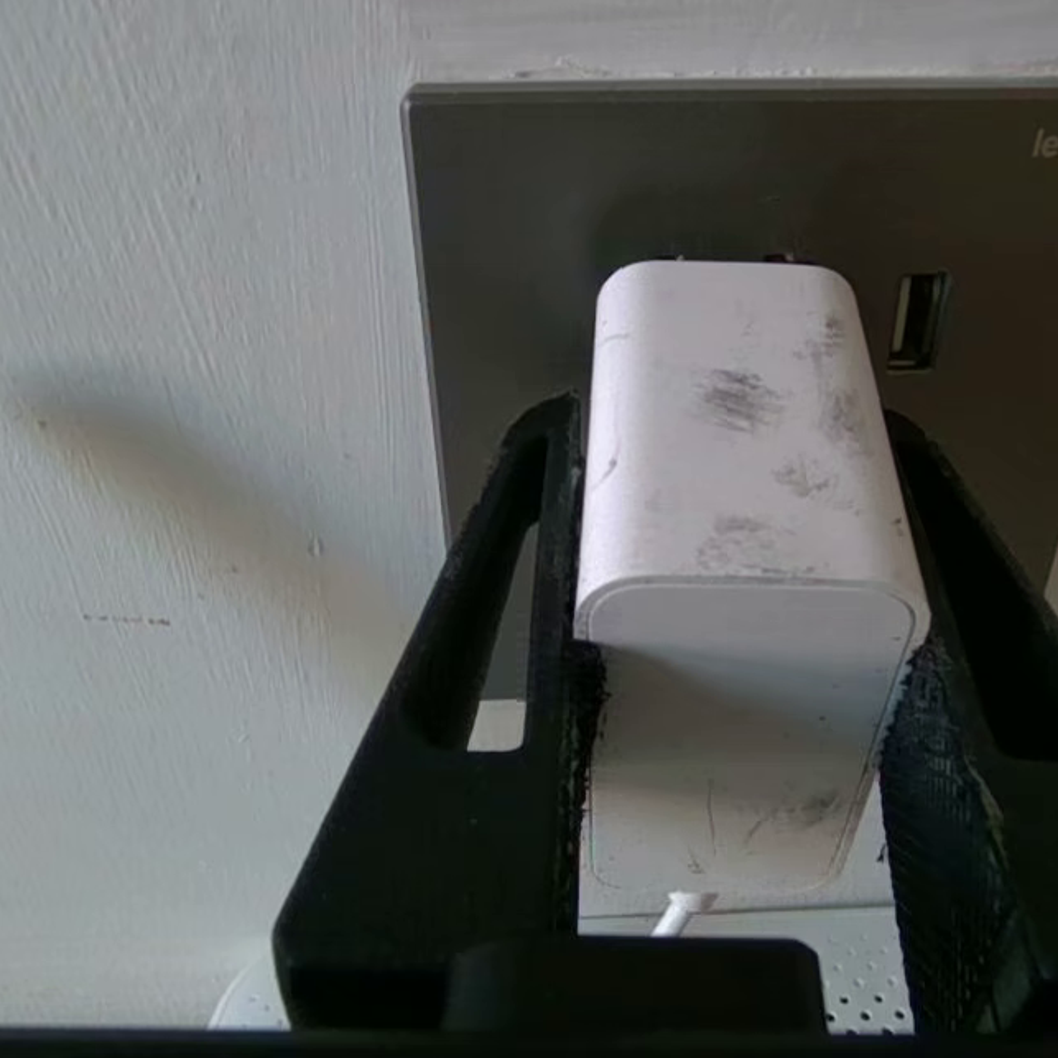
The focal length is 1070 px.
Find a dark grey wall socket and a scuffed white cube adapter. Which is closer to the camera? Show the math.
Dark grey wall socket: at (961, 191), depth ≈ 12.2 cm
Scuffed white cube adapter: at (749, 575), depth ≈ 8.9 cm
Compare the depths: 8.9 < 12.2
Closer: scuffed white cube adapter
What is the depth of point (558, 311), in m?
0.13
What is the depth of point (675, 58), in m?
0.12
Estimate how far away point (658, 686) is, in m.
0.10
